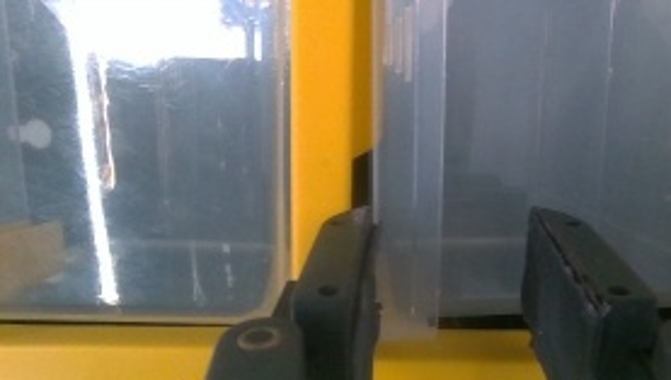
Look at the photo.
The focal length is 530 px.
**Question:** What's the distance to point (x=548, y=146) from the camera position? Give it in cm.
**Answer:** roughly 11.0 cm

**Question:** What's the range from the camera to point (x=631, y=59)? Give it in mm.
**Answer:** roughly 106 mm

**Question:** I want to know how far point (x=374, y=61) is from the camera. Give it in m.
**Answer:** roughly 0.103 m

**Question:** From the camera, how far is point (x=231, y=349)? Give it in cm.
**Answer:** roughly 6.5 cm

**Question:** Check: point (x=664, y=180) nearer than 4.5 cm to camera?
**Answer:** no

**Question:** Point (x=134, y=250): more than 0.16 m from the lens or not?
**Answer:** no

